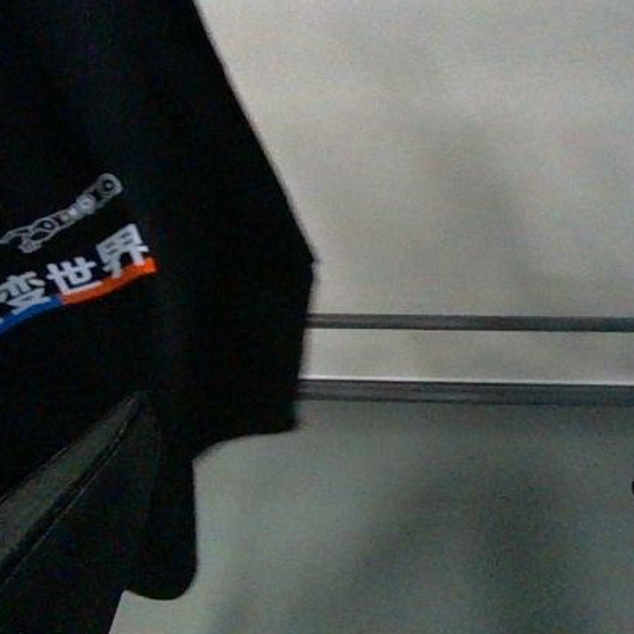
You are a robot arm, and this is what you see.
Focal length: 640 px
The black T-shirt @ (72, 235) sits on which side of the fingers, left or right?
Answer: left
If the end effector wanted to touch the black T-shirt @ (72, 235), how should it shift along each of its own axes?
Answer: left 17.5 centimetres, down 10.7 centimetres, forward 25.8 centimetres
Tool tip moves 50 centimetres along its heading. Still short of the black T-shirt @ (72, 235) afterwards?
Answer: no
